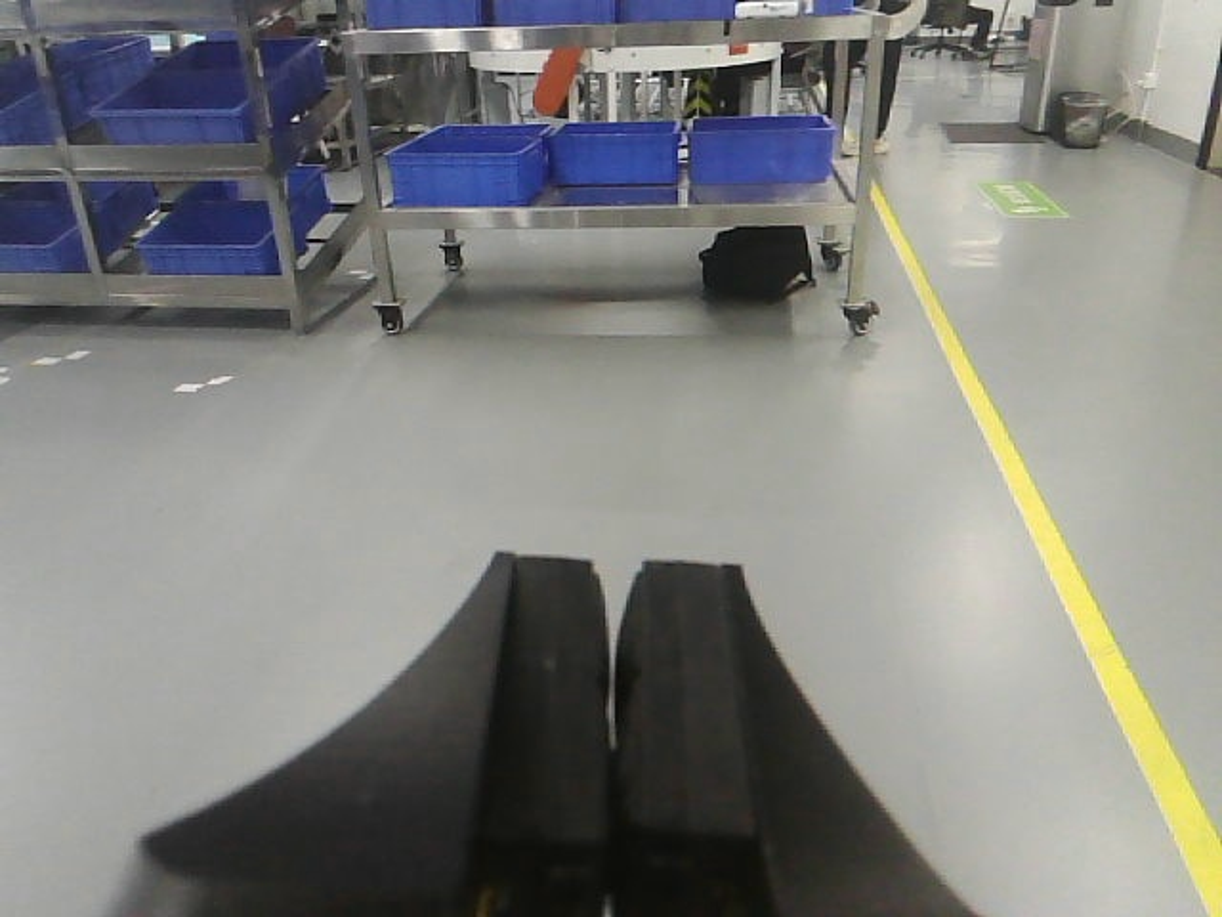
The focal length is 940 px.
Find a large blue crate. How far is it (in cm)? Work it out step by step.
Position in the image: (787, 148)
Edge pixels: (690, 149), (831, 149)
Size in the image = 831 − 690 = 141 px
Real size ≈ 41.8 cm
Distance = focal length × real size / size in the image = 940 × 41.8 / 141 = 278.7 cm
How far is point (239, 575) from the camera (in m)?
1.711
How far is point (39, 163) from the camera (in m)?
2.665
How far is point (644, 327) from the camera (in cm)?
279.5
